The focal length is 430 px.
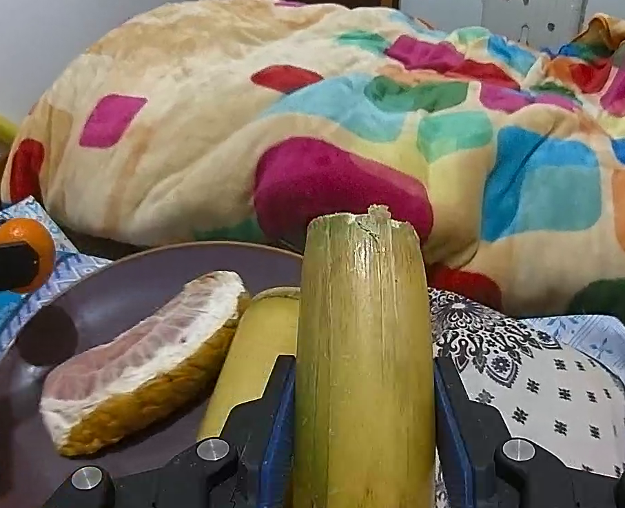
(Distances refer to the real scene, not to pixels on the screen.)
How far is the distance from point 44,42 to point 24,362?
1494 mm

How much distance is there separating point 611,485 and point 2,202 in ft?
2.632

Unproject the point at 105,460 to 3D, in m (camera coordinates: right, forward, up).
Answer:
(-0.086, 0.144, -0.081)

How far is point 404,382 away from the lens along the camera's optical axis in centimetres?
9.3

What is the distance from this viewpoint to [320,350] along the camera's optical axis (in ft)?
0.326

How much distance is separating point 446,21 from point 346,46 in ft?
4.195

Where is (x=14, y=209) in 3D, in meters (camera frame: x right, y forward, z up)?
(-0.342, 0.398, 0.053)

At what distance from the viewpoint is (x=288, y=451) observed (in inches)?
3.47

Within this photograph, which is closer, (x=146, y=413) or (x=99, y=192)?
(x=146, y=413)

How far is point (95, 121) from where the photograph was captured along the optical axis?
489mm

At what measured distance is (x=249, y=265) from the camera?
21.0cm

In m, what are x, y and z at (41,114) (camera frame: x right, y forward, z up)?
(-0.440, 0.559, 0.222)

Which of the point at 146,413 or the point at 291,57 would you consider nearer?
the point at 146,413

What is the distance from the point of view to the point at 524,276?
330 mm

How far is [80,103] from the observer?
546mm

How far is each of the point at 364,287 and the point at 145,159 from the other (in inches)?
15.66

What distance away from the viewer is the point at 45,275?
156 millimetres

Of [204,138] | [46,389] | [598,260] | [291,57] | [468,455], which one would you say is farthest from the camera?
[291,57]

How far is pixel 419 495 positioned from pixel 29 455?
0.162 meters

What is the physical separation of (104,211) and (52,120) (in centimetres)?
27.3

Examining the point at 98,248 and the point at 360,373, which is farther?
the point at 98,248

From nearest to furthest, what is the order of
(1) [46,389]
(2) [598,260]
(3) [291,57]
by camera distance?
1. (1) [46,389]
2. (2) [598,260]
3. (3) [291,57]

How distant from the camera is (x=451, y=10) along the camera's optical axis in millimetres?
1561
